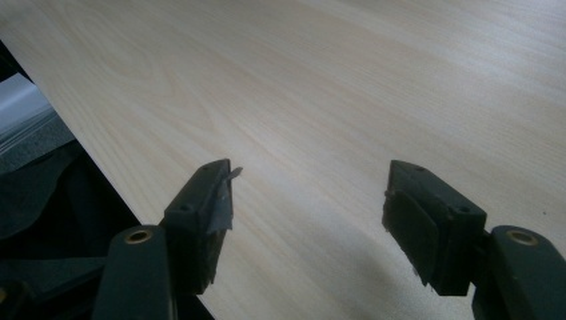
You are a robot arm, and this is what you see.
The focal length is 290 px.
<question>Compared with the spot at x=387, y=18, is the spot at x=313, y=99 farther from the camera?</question>
<answer>nope</answer>
<question>Find out if the table at x=374, y=80 is farther than 5 in from the camera</question>
<answer>yep</answer>
<question>Quick check: how far is the spot at x=387, y=18 from the spot at x=453, y=240?</question>
<answer>7 in</answer>
<question>Is the camera closer to the spot at x=24, y=23 than to the spot at x=144, y=74?</question>
<answer>nope</answer>
<question>Tell me the distance from the camera to the spot at x=160, y=84.</question>
<answer>8 in</answer>
<question>How far into the scene is the spot at x=247, y=163, counting from the camera?</question>
<answer>6 in</answer>
